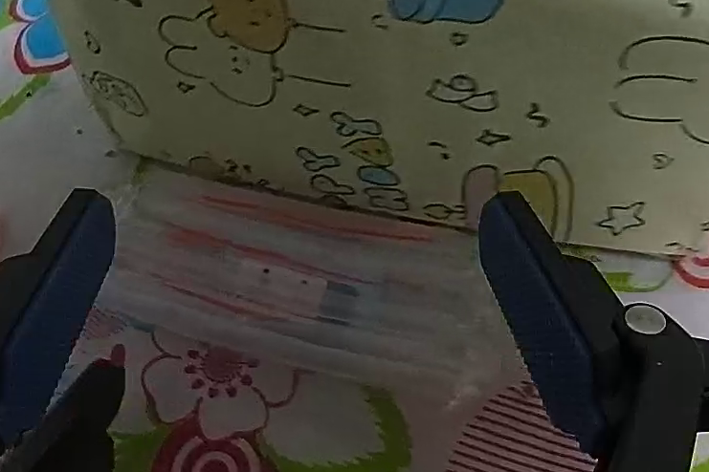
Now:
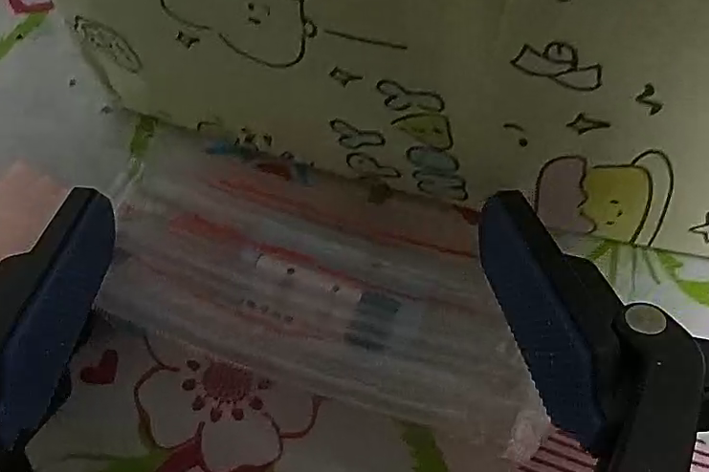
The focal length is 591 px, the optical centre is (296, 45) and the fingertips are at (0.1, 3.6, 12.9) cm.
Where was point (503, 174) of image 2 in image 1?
[434, 184]
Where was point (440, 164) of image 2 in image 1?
[384, 180]
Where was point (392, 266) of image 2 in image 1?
[351, 257]
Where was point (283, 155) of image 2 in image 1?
[260, 181]
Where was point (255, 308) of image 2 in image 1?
[241, 300]
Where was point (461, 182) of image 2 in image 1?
[402, 195]
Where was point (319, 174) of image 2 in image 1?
[288, 195]
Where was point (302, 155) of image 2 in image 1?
[275, 181]
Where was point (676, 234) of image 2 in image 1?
[586, 230]
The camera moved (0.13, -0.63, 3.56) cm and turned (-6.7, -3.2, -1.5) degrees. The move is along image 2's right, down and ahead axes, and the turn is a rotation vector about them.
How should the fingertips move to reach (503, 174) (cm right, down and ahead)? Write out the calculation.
Same point in image 1: (434, 184)
Lens distortion: noticeable, but triangulation still works here
With the camera's turn undone = (434, 184) rotated by (6.7, 3.2, 1.5) degrees = (463, 118)
Parallax in y = 118 − 174 = -56 px
Pixels from centre = 118 − 45 = 73 px
Depth = (focal length × move down − pixels from centre × move ahead) ÷ parallax = (591 × (-0.63) − 73 × 3.56) ÷ (-56) = (-372.33 − 259.88) ÷ (-56) = -632.21 ÷ (-56) = 11.3 cm
Right of the camera ≈ 4.2 cm
Down from the camera ≈ 2.6 cm
Offset = (right, down, depth) − fingertips = (4.2, 2.6, 11.3) − (0.1, 3.6, 12.9) = (4.1, -1.0, -1.6) cm
Would the fingertips close on that exact spot? maybe
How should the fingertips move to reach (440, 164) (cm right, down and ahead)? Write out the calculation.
Same point in image 1: (384, 180)
Lens distortion: small
With the camera's turn undone = (384, 180) rotated by (6.7, 3.2, 1.5) degrees = (413, 112)
Parallax in y = 112 − 164 = -52 px
Pixels from centre = 112 − 45 = 67 px
Depth = (focal length × move down − pixels from centre × move ahead) ÷ parallax = (591 × (-0.63) − 67 × 3.56) ÷ (-52) = (-372.33 − 238.52) ÷ (-52) = -610.85 ÷ (-52) = 11.7 cm
Right of the camera ≈ 3.0 cm
Down from the camera ≈ 2.5 cm
Offset = (right, down, depth) − fingertips = (3.0, 2.5, 11.7) − (0.1, 3.6, 12.9) = (2.9, -1.1, -1.2) cm
Would the fingertips close on that exact spot? maybe
